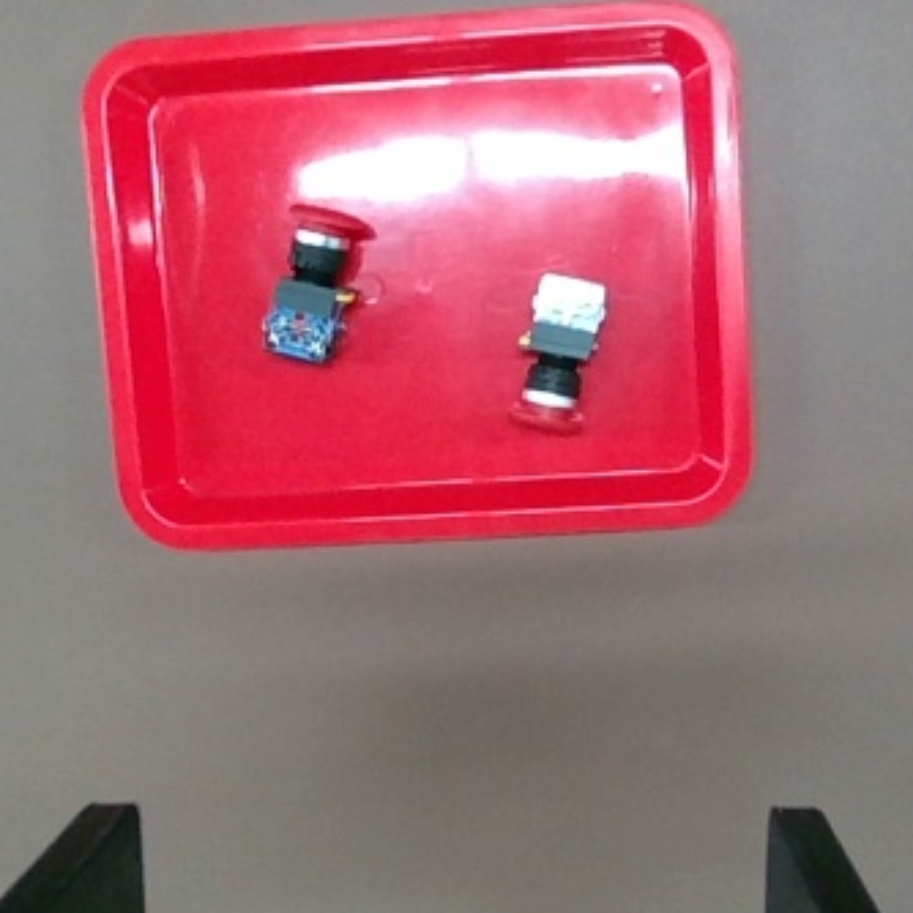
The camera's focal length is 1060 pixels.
Please work out how wide the red tray is.
That'd be about 33.0 cm.
